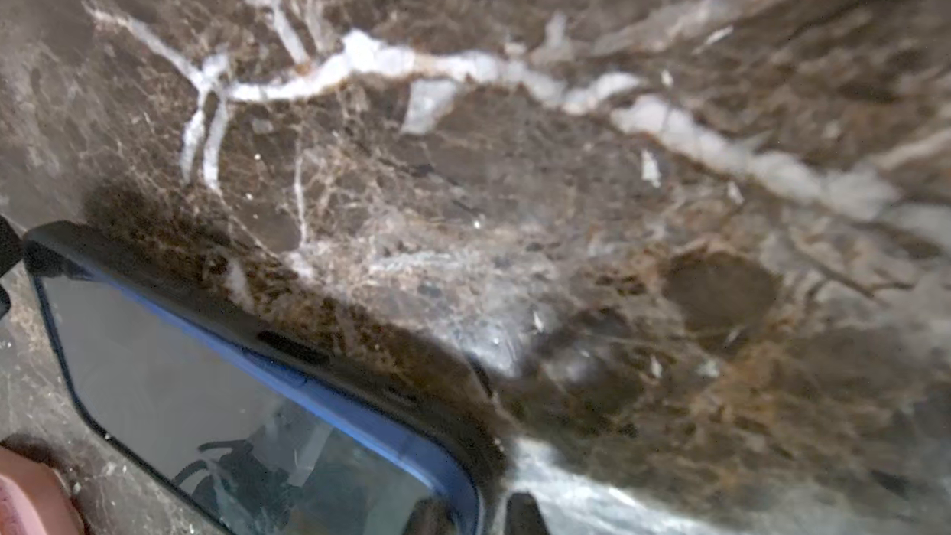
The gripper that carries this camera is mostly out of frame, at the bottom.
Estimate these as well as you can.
If the gripper moves 3.4 centimeters in the direction it points, is it still short of the black phone case at pixel column 55, row 243, or not? Answer: Yes.
Could you work out how far sideways the hand needs to shift to line up with the black phone case at pixel column 55, row 243? (Unit: centimeters) Answer: 11.2 centimeters left, more or less.
